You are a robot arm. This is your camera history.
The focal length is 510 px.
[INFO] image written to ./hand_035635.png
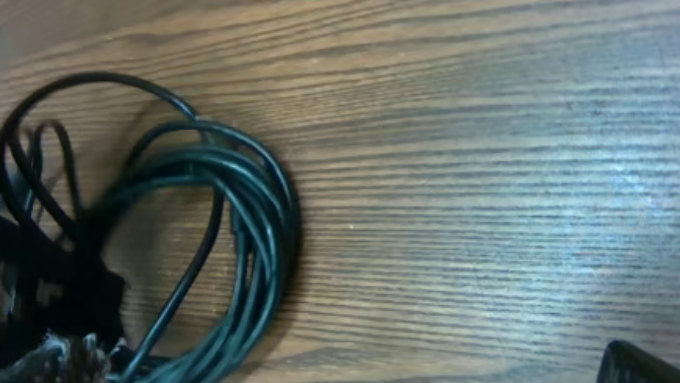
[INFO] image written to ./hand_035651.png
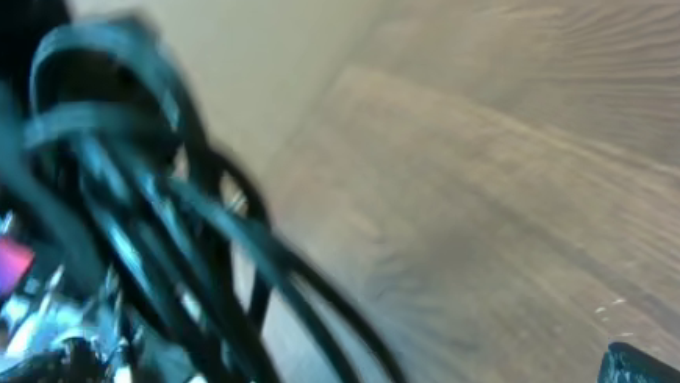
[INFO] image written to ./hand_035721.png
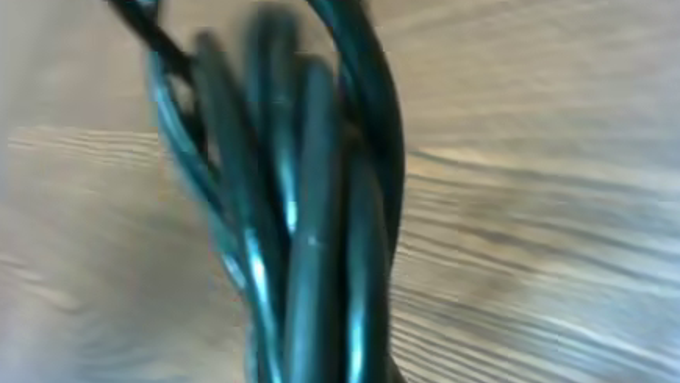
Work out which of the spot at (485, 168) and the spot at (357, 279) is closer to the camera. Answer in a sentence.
The spot at (357, 279) is nearer the lens.
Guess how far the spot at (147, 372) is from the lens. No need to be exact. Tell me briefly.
36 cm.
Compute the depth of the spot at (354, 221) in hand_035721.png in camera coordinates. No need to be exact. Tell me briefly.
Roughly 6 cm from the viewpoint.
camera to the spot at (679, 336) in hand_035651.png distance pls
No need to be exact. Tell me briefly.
Looks like 24 cm.
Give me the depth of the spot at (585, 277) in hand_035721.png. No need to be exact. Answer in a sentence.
It's roughly 20 cm from the lens.
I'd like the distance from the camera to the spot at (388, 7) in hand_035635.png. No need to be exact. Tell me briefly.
About 21 cm from the camera.
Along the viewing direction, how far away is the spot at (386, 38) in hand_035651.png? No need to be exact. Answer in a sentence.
It's about 83 cm away.
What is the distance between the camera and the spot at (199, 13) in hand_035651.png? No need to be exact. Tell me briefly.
Roughly 83 cm from the viewpoint.
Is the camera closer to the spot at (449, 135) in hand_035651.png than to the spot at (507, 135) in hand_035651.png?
no
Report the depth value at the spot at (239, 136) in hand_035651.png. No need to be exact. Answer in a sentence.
It's roughly 91 cm from the lens.
